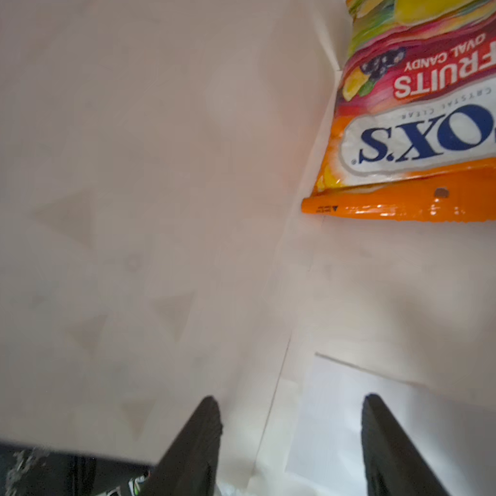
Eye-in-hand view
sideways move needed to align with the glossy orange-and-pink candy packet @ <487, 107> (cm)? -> 8.1 to the right
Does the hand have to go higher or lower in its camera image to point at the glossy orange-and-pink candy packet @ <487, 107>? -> up
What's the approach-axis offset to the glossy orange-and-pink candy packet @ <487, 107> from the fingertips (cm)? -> 7.5
